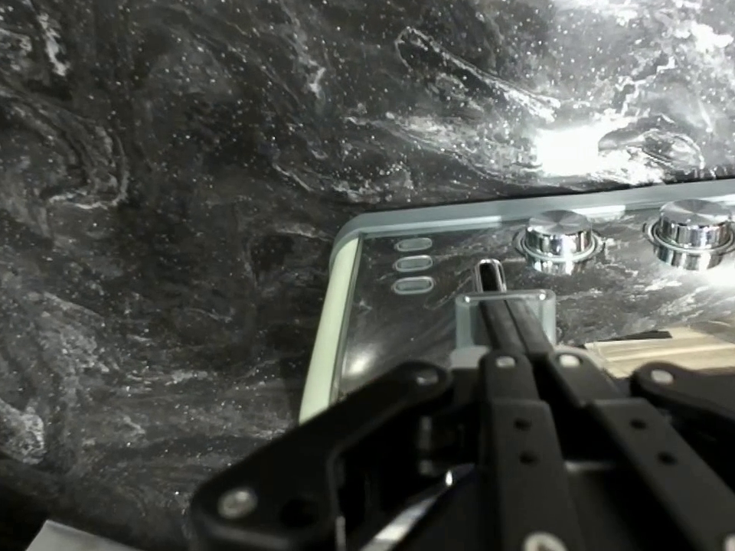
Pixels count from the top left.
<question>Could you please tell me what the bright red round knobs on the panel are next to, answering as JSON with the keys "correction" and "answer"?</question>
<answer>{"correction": "The round knobs are shiny silver, not bright red.", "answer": "They are next to the top edge of the panel."}</answer>
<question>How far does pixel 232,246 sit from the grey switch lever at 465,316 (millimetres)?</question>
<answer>182</answer>
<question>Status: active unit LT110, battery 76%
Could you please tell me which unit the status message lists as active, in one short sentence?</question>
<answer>The active unit is LT110.</answer>
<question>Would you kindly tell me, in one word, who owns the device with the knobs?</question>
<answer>Unknown</answer>
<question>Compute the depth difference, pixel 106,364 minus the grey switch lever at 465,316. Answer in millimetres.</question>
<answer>197</answer>
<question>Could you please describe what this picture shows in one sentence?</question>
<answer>A black robotic gripper reaches over the control panel of an appliance-like object with shiny knobs, resting on a dark marbled surface.</answer>
